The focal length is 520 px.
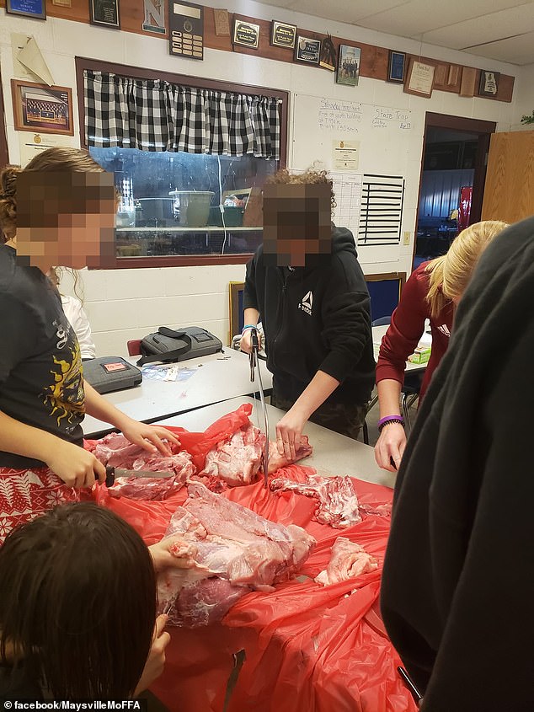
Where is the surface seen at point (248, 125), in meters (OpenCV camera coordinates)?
(-0.14, -1.72, 3.89)

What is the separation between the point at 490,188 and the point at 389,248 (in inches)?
52.3

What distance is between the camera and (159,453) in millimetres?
1610

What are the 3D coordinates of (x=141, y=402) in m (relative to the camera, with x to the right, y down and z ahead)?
(-0.52, 0.19, 2.14)

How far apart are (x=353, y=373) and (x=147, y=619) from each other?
4.14 feet

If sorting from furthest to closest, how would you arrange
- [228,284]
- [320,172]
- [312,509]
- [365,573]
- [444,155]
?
1. [444,155]
2. [228,284]
3. [320,172]
4. [312,509]
5. [365,573]

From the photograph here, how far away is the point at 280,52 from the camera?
3.88 metres

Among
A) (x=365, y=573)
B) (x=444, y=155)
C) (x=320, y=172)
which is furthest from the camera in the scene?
(x=444, y=155)

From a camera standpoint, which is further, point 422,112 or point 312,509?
point 422,112

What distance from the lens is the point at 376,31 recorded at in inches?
168

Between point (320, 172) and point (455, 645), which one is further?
point (320, 172)

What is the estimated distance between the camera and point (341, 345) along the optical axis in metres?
1.71

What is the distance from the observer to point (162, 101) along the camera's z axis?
3.52 metres

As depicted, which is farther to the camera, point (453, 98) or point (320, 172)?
point (453, 98)

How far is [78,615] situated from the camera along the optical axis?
0.75 metres

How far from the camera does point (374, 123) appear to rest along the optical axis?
14.6 feet

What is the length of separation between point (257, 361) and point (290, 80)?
2835 millimetres

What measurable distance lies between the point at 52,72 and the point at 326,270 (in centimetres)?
246

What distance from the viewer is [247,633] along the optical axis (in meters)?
1.10

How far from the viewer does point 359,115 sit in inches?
172

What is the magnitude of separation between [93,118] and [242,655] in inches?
128

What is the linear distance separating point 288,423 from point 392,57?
406 centimetres

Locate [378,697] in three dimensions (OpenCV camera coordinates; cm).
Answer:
(19, 59, 90)
